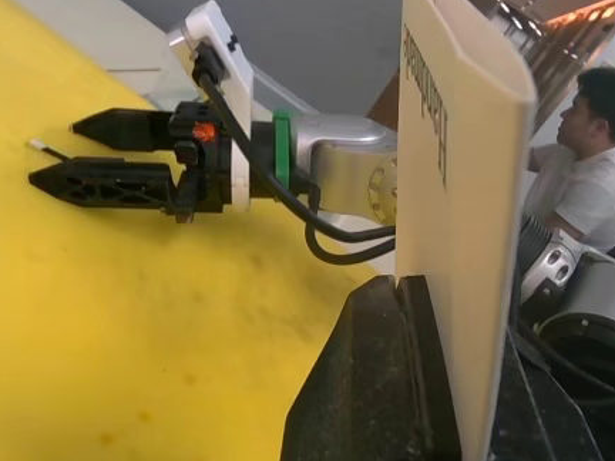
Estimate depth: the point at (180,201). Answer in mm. 309
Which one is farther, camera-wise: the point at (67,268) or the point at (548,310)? point at (548,310)
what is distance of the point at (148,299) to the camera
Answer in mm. 281
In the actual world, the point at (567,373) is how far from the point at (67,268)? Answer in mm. 262
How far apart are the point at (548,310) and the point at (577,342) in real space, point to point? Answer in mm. 25
